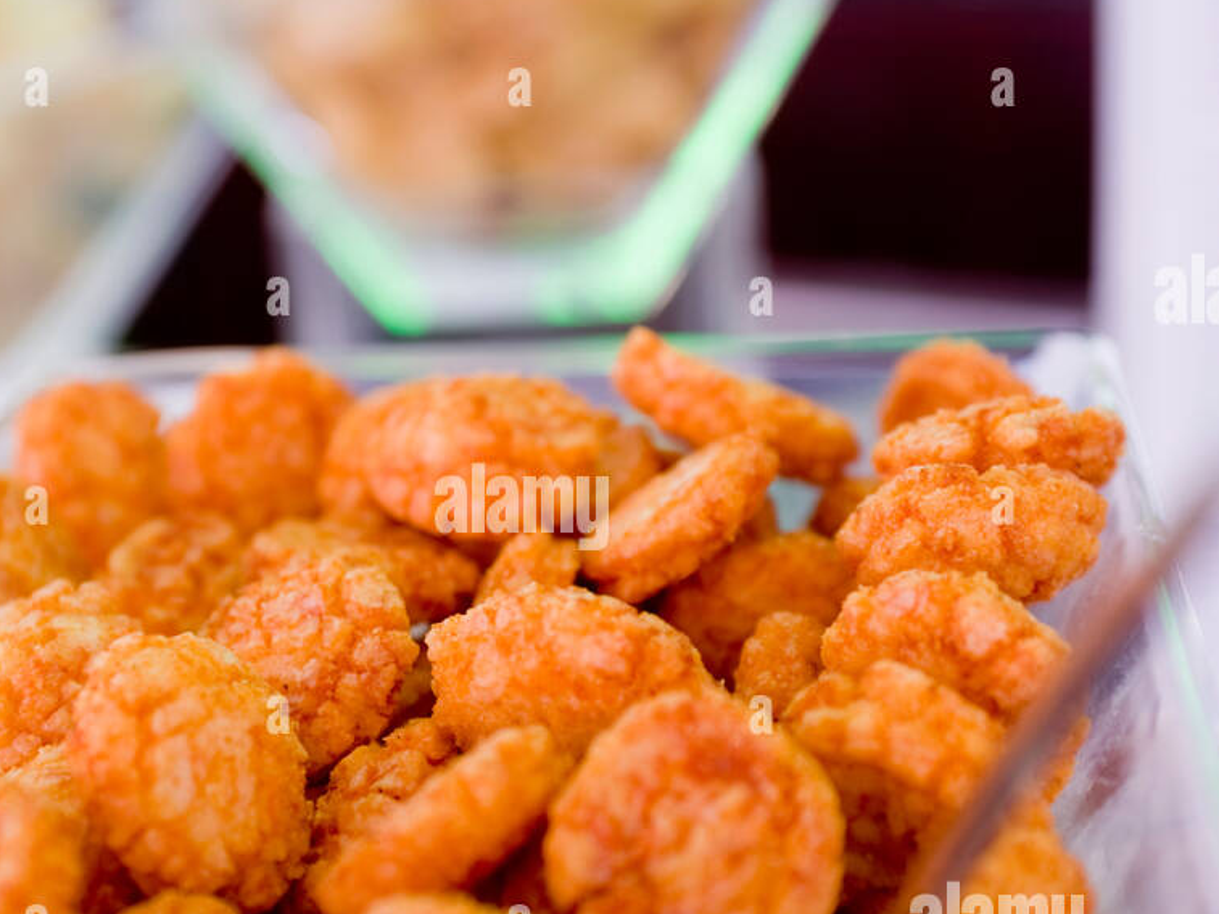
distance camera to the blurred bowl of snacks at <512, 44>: 69.5 centimeters
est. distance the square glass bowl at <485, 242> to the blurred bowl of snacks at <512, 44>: 4.9 centimeters
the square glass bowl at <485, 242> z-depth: 71.4 centimeters
